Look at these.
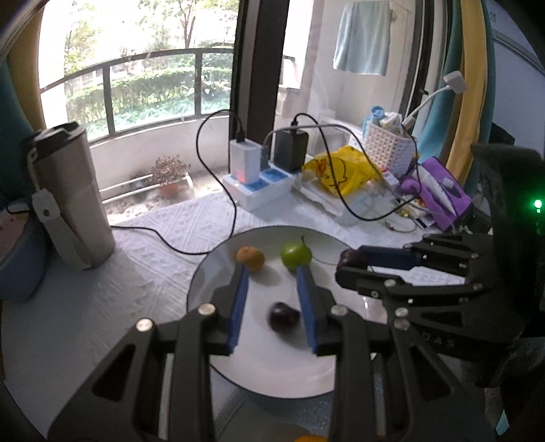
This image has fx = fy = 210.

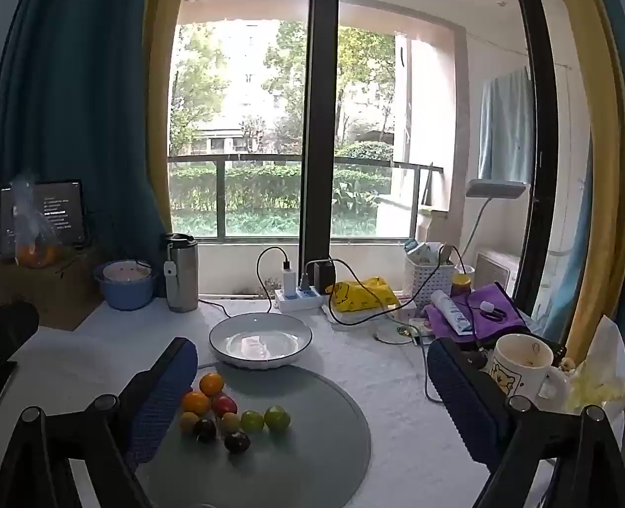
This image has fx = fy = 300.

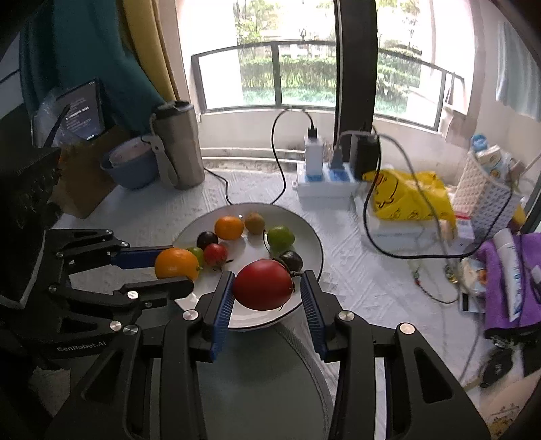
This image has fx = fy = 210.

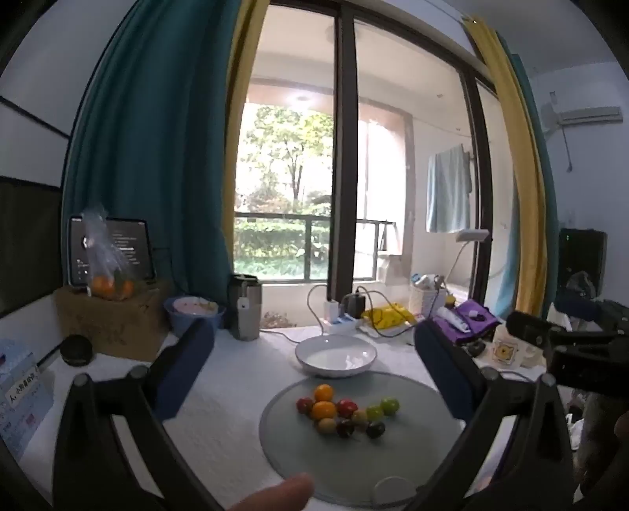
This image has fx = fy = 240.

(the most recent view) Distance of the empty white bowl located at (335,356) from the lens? 514 mm
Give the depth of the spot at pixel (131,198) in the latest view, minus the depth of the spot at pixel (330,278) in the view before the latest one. 287 mm
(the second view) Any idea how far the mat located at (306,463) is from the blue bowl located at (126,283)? 496 mm
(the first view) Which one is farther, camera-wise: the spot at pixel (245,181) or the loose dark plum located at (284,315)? the spot at pixel (245,181)
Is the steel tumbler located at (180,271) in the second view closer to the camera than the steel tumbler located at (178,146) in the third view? nope
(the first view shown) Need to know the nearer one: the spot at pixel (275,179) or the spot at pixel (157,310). the spot at pixel (157,310)
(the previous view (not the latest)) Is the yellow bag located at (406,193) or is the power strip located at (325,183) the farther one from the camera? the power strip
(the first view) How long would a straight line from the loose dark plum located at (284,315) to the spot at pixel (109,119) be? 1780 mm
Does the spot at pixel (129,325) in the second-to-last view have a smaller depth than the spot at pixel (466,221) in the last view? yep
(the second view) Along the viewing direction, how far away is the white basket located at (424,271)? 617 mm
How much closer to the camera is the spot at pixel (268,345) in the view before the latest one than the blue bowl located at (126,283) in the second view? 373 mm
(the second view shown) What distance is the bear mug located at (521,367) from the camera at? 310 mm
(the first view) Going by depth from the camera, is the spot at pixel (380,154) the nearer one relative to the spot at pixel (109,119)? yep
